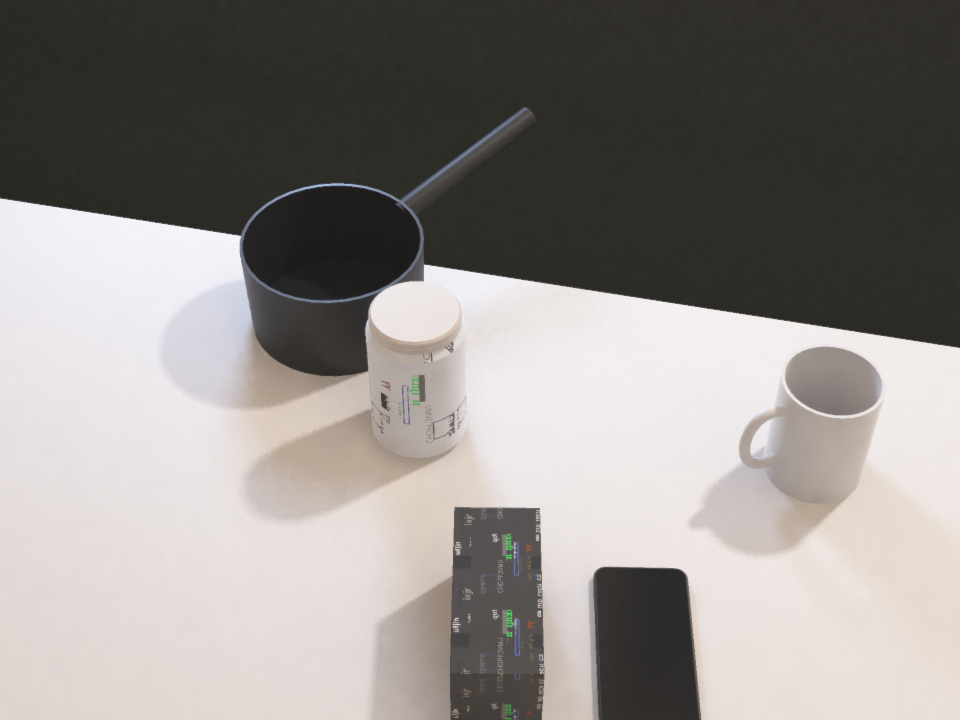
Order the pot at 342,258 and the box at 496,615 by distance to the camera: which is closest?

the box

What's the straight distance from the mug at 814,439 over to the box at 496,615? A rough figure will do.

about 0.3 meters

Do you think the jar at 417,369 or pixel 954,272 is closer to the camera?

the jar at 417,369

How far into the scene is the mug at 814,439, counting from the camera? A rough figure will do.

about 1.2 meters

